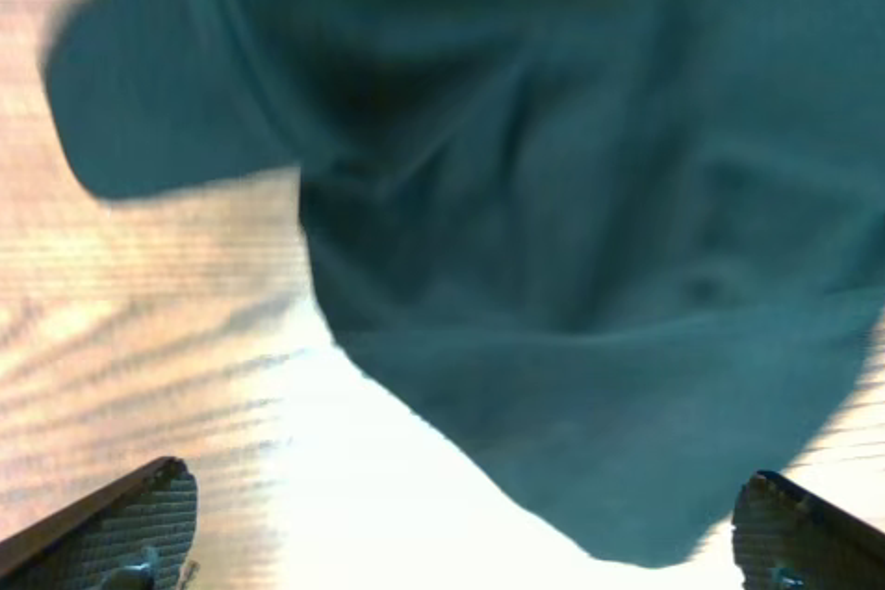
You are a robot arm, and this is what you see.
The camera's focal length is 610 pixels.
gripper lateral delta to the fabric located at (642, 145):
Right by 1.8 inches.
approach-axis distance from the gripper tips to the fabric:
3.5 inches.
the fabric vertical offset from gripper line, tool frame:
Up by 1.3 inches.
